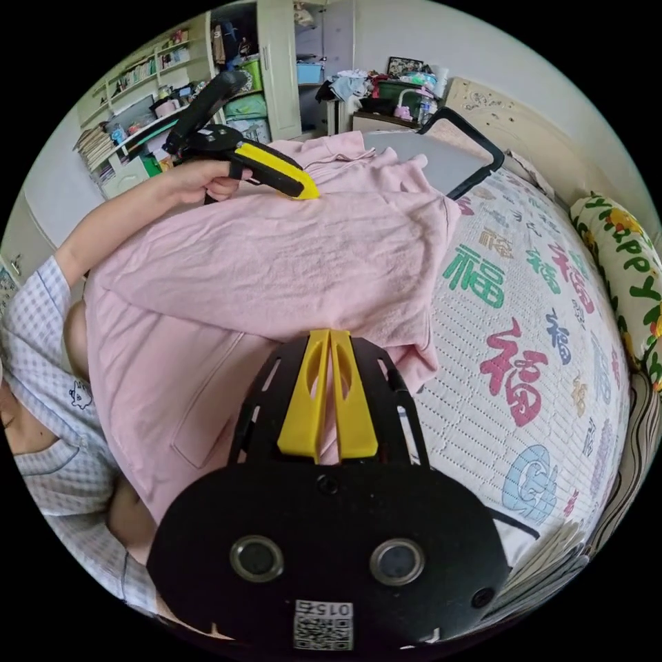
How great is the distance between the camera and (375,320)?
6.88 inches

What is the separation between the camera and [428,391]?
169mm

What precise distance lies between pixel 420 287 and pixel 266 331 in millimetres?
163

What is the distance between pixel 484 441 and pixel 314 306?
0.736 feet

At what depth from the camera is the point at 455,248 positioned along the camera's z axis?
0.826 ft

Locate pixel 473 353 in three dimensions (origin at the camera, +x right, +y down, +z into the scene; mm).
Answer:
(161, 22, 182)

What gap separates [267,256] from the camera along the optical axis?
0.205m

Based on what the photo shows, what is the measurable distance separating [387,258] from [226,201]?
0.854 feet

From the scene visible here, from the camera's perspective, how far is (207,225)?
22.0cm

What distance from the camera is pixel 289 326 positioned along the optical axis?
0.171m

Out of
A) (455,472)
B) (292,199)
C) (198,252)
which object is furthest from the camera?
(292,199)

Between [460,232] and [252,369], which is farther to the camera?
[460,232]

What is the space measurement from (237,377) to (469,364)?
9.20 inches

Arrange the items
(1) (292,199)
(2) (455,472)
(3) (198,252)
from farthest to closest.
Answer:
(1) (292,199)
(3) (198,252)
(2) (455,472)

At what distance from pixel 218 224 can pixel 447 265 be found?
0.332 metres

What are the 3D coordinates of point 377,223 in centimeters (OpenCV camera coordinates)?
(6.6, -15.3, 23.8)

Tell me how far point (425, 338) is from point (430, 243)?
140 mm

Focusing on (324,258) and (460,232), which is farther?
(460,232)

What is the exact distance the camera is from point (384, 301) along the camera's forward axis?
0.619 feet

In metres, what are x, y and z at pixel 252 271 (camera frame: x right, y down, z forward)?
(-0.084, -0.067, 0.192)

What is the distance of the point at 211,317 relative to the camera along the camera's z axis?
0.165 metres

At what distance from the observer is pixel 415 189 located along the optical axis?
294mm

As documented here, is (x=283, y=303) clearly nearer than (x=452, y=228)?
Yes
